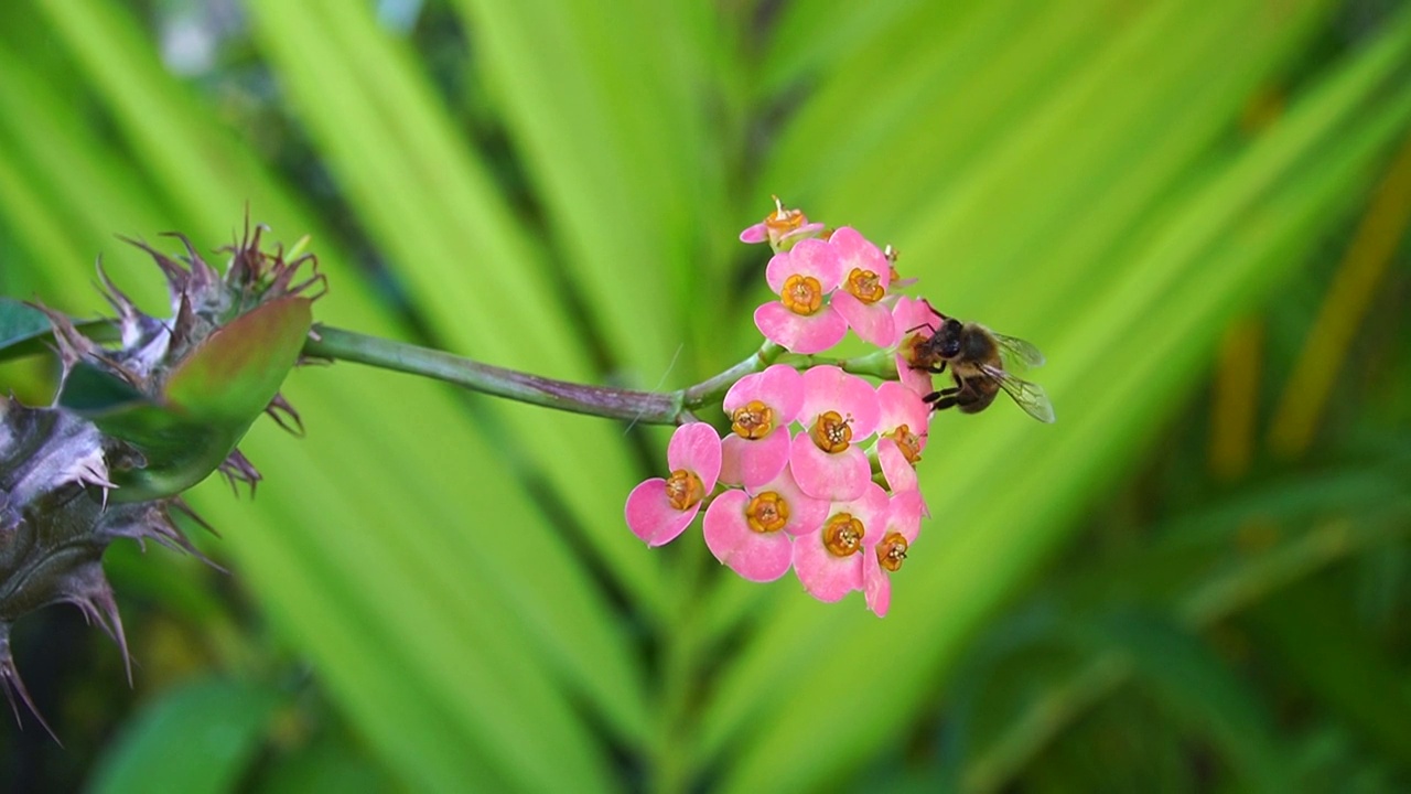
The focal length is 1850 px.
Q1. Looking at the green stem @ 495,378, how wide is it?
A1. 0.2 cm

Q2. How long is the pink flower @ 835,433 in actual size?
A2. 1.1 cm

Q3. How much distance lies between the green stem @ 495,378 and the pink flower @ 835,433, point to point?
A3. 3.0 cm

